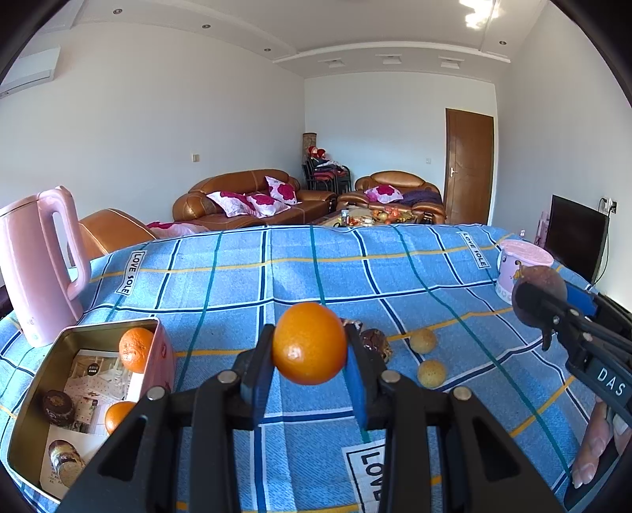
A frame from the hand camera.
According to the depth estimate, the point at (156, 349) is 16.9 cm from the camera.
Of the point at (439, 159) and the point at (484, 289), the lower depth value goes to the point at (484, 289).
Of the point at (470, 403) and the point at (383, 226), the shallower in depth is the point at (470, 403).
